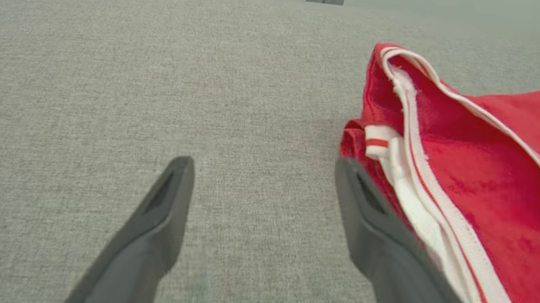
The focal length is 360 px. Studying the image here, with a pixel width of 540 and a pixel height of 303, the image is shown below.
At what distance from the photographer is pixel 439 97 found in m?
0.173

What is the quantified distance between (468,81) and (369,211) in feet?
0.770

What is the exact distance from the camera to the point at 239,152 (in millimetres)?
188

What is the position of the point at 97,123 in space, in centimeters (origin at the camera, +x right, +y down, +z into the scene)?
(-9.4, -1.5, 18.7)

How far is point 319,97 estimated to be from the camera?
232 millimetres

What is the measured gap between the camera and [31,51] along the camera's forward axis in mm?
227

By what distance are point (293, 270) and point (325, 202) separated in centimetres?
4.0

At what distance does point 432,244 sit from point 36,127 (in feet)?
0.652

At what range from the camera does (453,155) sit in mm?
175

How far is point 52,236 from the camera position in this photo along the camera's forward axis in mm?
141

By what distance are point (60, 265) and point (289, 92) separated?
16.0 centimetres

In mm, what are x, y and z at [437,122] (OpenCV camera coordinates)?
(83, -15, 177)

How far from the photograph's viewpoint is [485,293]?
136mm

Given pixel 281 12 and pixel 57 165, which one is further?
pixel 281 12

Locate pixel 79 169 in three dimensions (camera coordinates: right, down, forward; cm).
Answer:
(-9.1, 0.9, 16.5)

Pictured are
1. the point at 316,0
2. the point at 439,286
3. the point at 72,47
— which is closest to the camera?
the point at 439,286

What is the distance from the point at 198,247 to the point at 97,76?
5.34 inches

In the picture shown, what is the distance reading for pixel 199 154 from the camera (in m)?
0.182

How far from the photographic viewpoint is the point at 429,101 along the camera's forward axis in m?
0.175

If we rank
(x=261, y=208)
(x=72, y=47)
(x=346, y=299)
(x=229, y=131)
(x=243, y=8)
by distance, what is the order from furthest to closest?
(x=243, y=8) > (x=72, y=47) > (x=229, y=131) > (x=261, y=208) > (x=346, y=299)

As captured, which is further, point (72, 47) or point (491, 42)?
point (491, 42)

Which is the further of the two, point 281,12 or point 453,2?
point 453,2
